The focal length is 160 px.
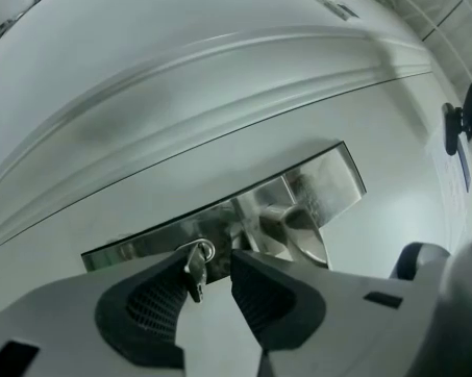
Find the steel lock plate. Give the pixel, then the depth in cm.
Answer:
[149, 242], 12.7 cm

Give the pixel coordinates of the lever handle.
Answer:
(298,224)

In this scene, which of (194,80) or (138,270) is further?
(194,80)

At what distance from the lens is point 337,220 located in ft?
0.553

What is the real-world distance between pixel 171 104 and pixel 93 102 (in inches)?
3.60

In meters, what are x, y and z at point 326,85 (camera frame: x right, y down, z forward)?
(0.129, -0.134, 0.181)

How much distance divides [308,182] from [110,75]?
272 millimetres

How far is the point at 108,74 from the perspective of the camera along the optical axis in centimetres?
13.3

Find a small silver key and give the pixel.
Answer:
(195, 268)

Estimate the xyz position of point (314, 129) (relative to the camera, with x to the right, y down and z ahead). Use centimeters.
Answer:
(9.3, -6.6, 17.3)

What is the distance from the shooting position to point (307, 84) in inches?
6.77

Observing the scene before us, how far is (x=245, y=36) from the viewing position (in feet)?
0.477

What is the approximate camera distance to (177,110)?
13.7cm

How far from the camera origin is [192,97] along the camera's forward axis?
14.0 cm

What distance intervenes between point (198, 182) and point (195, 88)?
0.098 m

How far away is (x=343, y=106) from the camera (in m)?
0.188

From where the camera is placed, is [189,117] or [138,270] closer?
[138,270]

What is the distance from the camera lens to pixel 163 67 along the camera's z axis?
0.416 feet

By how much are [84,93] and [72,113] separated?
0.038 metres
